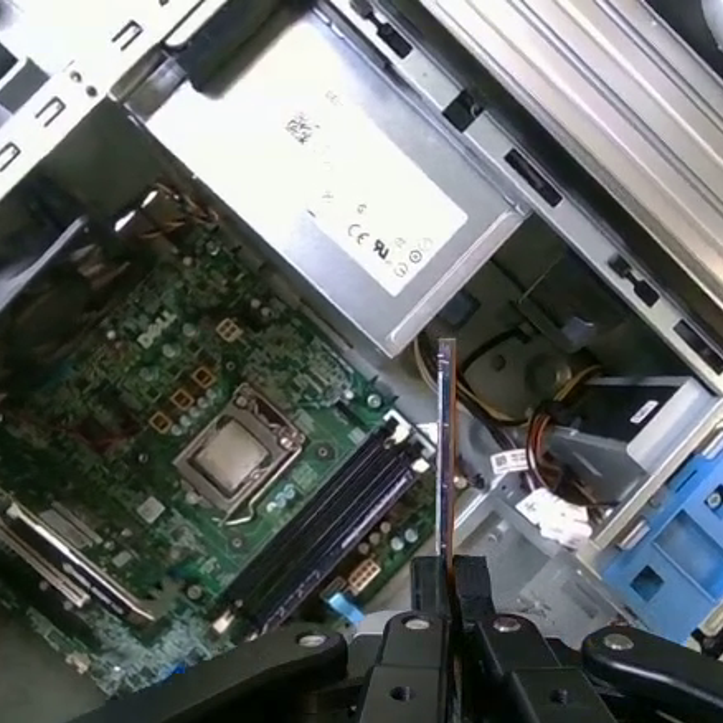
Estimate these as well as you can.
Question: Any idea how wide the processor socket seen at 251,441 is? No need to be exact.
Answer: 7 centimetres.

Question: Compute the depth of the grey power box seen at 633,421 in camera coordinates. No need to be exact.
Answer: 28 centimetres.

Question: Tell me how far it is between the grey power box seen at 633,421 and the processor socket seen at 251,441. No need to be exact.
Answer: 22 centimetres.

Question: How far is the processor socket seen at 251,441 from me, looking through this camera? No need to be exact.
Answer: 39 centimetres.

